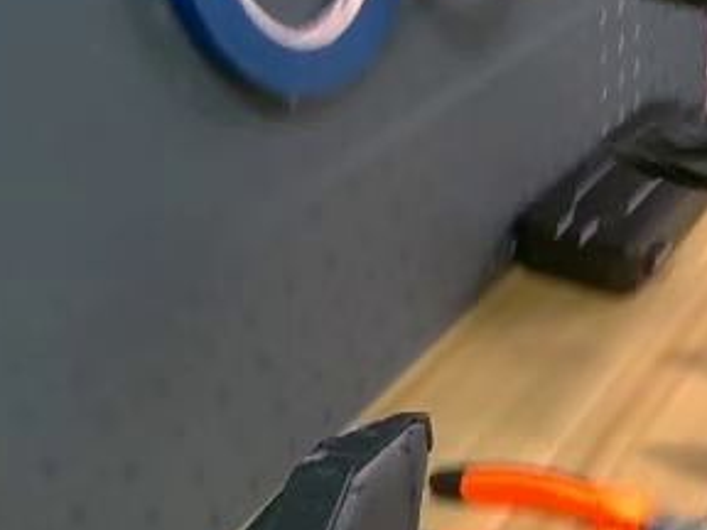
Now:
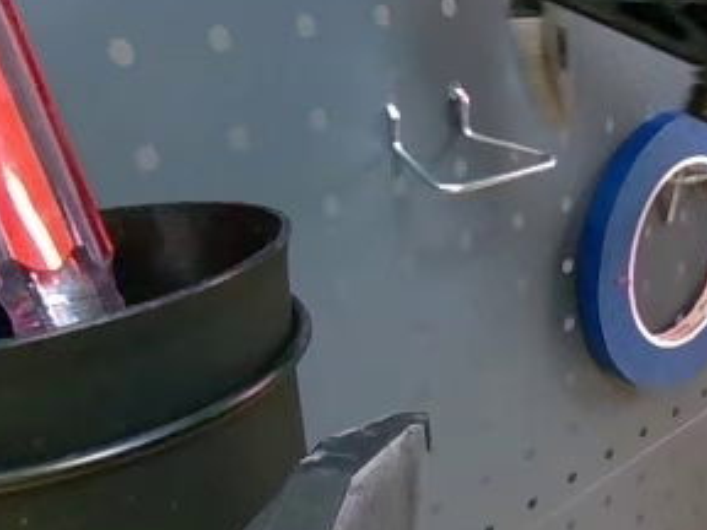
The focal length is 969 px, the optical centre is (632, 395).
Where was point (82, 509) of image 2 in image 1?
out of view
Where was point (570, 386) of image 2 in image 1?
[186, 96]
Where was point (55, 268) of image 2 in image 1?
out of view
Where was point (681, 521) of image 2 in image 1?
[385, 265]
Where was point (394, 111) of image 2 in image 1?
out of view
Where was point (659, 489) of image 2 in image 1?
[346, 227]
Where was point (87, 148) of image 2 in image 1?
out of view
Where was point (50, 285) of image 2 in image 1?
out of view
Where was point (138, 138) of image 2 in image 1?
out of view
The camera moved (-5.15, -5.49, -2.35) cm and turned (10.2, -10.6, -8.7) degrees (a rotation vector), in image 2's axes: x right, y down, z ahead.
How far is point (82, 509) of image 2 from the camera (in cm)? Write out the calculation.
Same point in image 1: out of view, so can't triangulate
Estimated depth ≈ 14.1 cm
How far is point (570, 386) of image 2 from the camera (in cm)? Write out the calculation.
Same point in image 1: (186, 96)
Lens distortion: small
With the camera's turn undone = (186, 96) rotated by (-10.2, 10.6, 8.7) degrees = (433, 244)
Parallax in y = 244 - 386 = -142 px
Pixels from centre = 244 - 395 = -151 px
Depth = (focal length * move down - pixels from centre * move ahead) / parallax = (969 * (-5.49) - (-151) * (-2.35)) / (-142) = (-5319.81 - 354.85) / (-142) = -5674.66 / (-142) = 40.0 cm
